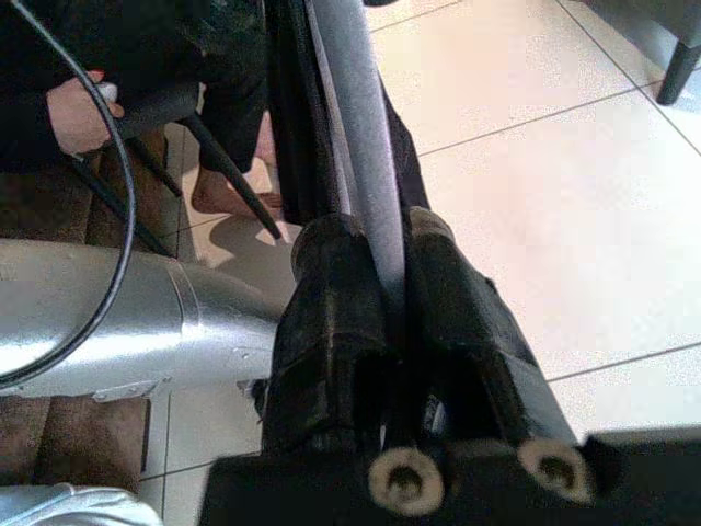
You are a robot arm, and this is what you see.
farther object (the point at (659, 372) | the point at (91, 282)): The point at (659, 372).
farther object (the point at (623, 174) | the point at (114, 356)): The point at (623, 174).
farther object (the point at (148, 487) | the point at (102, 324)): The point at (148, 487).
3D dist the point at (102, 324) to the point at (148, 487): 744 mm.
